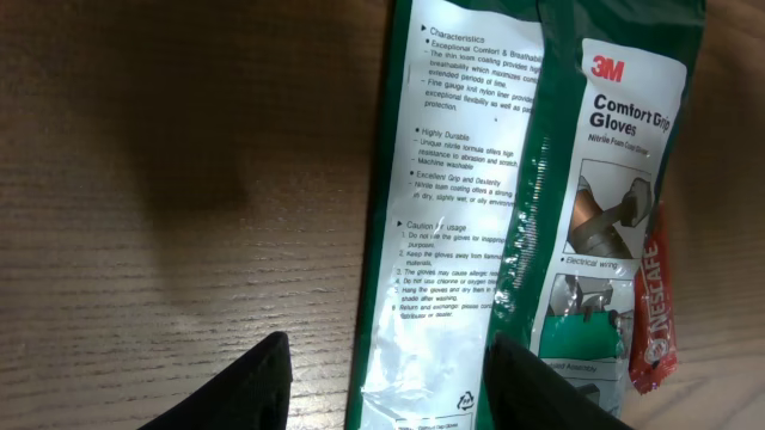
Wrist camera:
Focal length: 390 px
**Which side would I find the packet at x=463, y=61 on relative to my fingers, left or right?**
Right

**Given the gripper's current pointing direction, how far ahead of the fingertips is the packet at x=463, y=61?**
7.9 cm

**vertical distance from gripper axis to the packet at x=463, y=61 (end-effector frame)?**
Up: 6.1 cm

